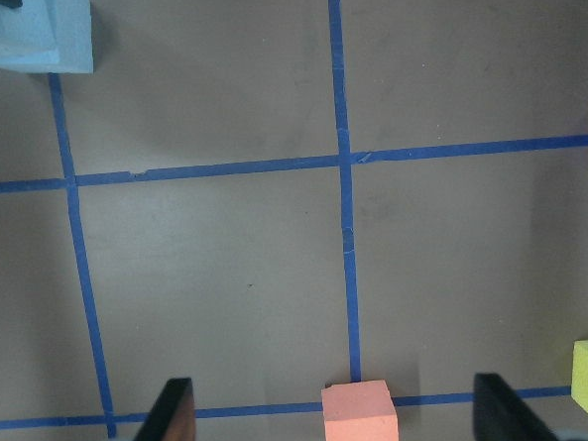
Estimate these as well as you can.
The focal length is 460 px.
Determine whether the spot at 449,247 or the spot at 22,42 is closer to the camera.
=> Looks like the spot at 22,42.
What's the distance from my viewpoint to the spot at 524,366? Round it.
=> 43 centimeters or so.
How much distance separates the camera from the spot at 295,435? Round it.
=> It's roughly 46 centimeters from the lens.
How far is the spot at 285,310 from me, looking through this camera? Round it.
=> 43 centimeters or so.
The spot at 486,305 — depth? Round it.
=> Estimated at 42 centimeters.
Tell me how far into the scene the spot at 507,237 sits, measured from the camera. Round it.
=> It's 41 centimeters away.
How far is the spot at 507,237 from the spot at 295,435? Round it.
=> 28 centimeters
